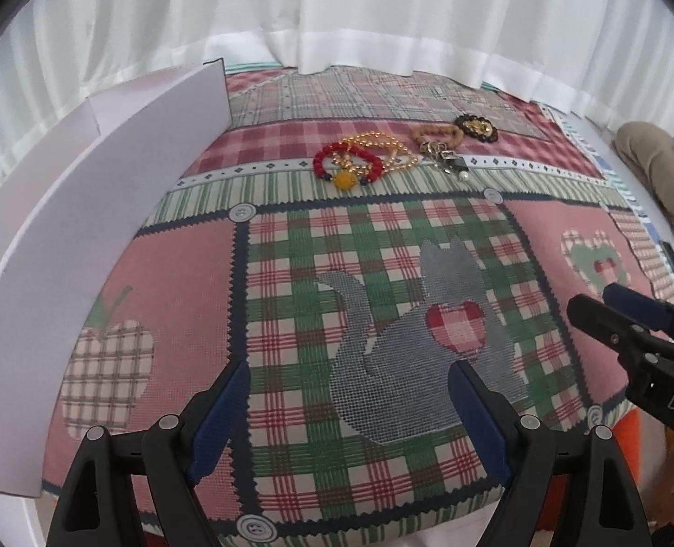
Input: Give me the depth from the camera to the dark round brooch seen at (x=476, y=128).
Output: around 13.3 in
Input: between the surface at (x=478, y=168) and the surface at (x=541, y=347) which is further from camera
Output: the surface at (x=478, y=168)
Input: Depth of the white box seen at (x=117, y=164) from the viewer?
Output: around 6.8 in
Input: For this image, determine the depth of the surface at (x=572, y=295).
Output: around 7.7 in
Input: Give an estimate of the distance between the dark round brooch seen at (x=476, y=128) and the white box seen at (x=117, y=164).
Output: around 16.9 in
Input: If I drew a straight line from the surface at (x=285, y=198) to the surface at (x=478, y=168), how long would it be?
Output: around 8.5 in
